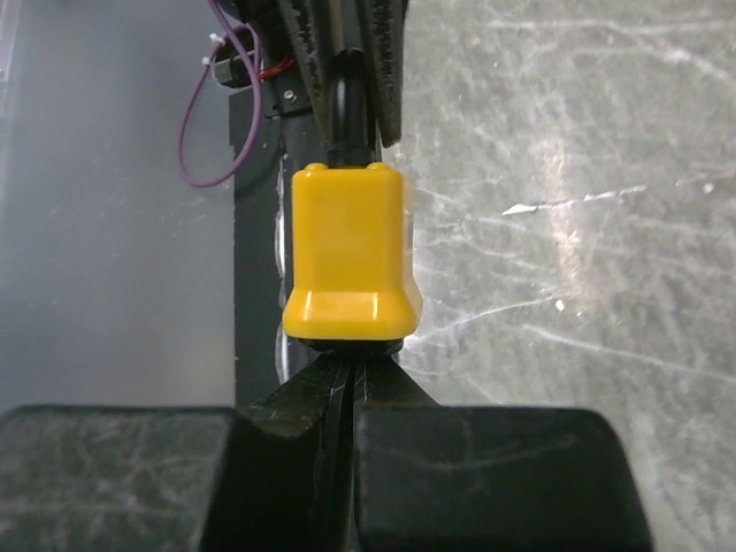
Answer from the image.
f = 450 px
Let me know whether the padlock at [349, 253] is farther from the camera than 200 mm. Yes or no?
No
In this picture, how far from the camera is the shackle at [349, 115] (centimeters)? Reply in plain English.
Seen from the camera, the shackle at [349, 115] lies at a depth of 9.7 cm.
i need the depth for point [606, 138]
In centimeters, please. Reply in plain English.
Looking through the camera, point [606, 138] is about 37.5 cm away.
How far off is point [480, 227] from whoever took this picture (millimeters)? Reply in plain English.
The camera sees point [480, 227] at a depth of 388 mm.
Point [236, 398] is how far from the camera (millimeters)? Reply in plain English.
The camera is separated from point [236, 398] by 411 mm.
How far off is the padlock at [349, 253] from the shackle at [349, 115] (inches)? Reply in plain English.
As the crow flies, the shackle at [349, 115] to the padlock at [349, 253] is 1.2 in.
